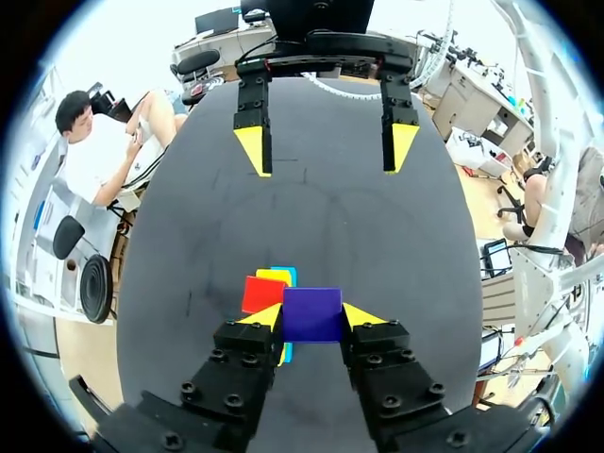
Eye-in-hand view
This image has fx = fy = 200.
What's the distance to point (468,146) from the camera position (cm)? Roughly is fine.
roughly 123 cm
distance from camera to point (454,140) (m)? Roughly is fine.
roughly 1.29 m
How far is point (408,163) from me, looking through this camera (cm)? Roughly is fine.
roughly 35 cm
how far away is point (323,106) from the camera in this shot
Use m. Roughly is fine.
roughly 0.41 m
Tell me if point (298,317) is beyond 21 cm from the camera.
no
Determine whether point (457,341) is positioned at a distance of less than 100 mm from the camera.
no
